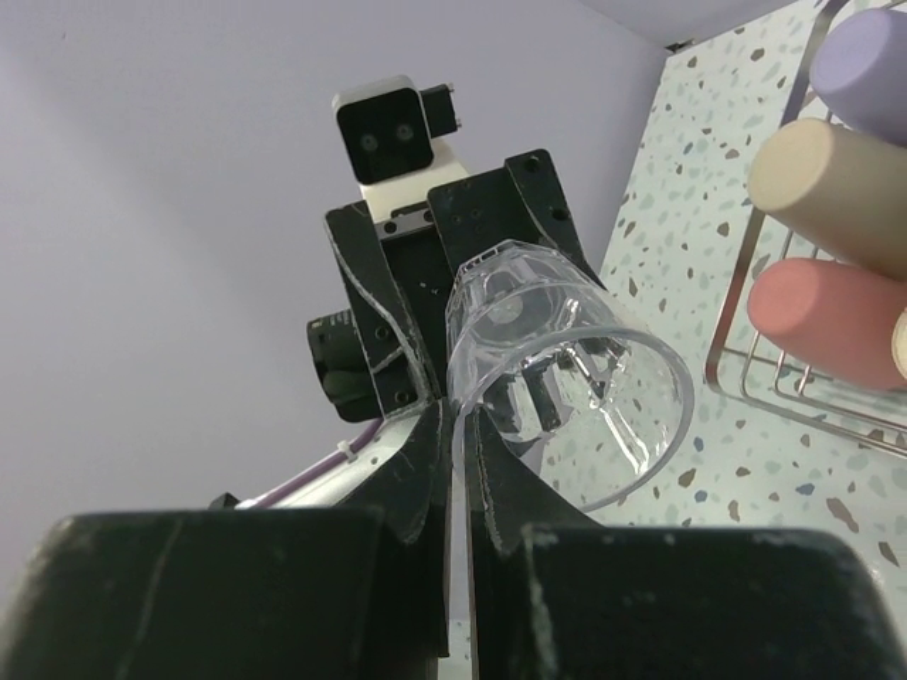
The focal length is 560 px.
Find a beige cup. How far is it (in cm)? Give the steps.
Position in the image: (824, 177)
Edges: (820, 247), (859, 135)
Size in the image = sqrt((859 - 820)^2 + (247 - 135)^2) = 119 px
Actual size: about 7.1 cm
Distance = focal length * actual size / size in the image = 560 * 7.1 / 119 = 33.4 cm
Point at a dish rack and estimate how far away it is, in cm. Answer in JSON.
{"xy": [824, 404], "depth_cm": 41.7}
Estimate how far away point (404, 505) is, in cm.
8.0
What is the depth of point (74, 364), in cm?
65.7
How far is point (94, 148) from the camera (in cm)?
61.9
